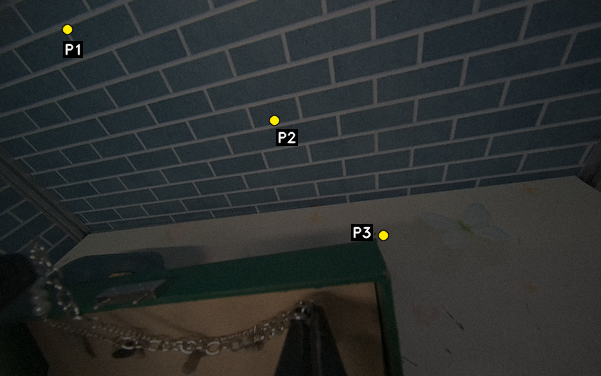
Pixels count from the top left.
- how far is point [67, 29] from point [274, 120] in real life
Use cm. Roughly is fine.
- 34 centimeters.
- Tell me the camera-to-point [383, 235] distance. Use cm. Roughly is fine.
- 37 centimeters.
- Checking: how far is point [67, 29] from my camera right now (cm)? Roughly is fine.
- 33 centimeters.
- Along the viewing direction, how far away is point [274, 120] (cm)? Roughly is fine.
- 38 centimeters.
